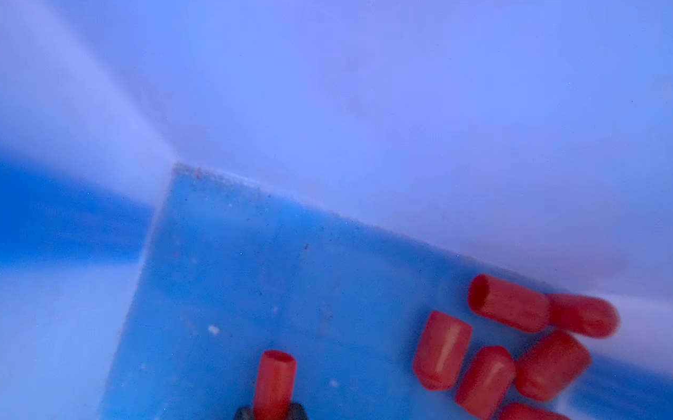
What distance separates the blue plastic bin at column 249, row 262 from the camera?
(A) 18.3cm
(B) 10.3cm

(B) 10.3cm

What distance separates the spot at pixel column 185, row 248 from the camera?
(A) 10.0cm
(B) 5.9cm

(A) 10.0cm

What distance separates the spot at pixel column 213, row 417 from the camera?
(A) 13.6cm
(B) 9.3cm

(B) 9.3cm

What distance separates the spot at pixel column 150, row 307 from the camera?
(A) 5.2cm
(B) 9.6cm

(B) 9.6cm

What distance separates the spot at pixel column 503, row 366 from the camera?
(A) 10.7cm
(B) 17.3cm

(A) 10.7cm

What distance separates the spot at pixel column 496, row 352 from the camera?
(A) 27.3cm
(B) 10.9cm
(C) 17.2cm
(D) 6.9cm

(B) 10.9cm

